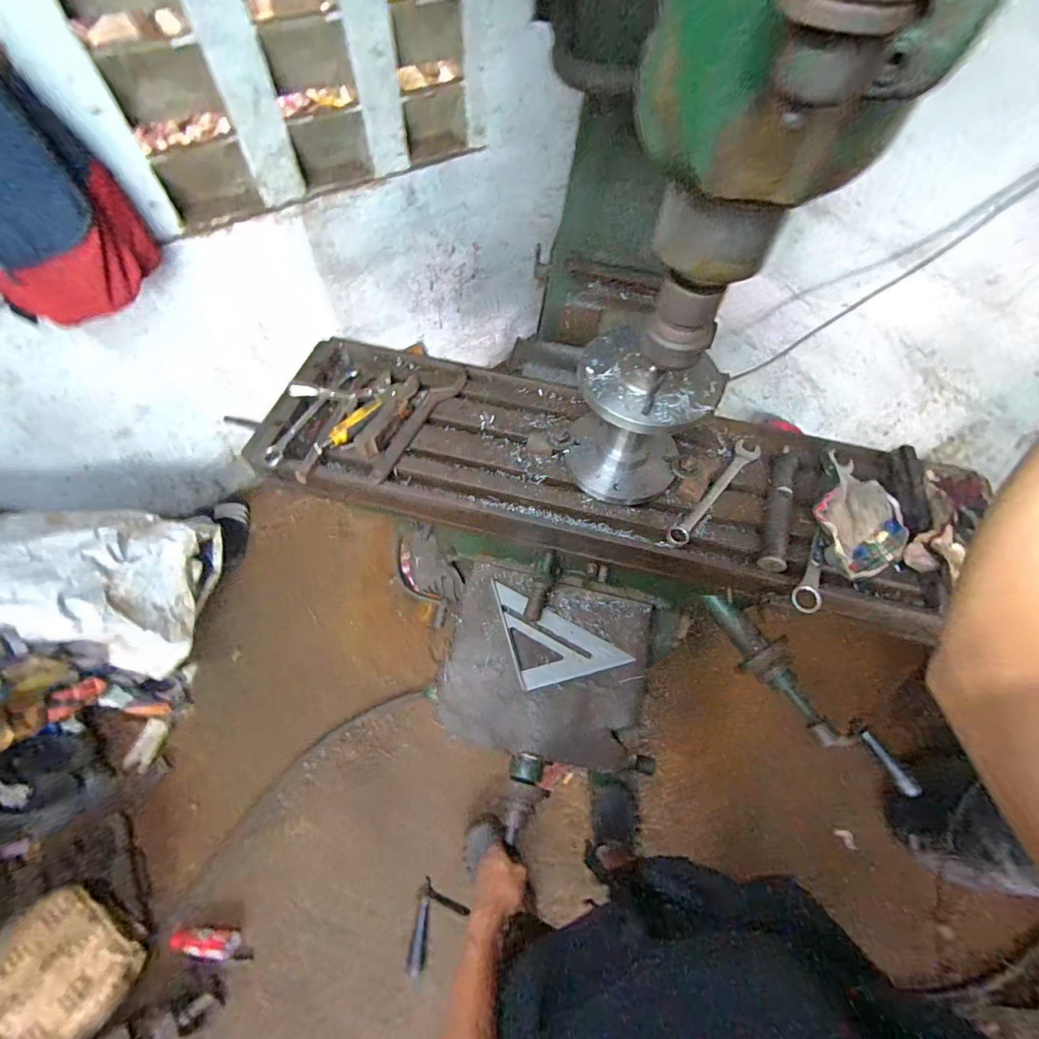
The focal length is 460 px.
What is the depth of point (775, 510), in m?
0.60
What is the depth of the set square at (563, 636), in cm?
71.1
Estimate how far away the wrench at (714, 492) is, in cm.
64.9
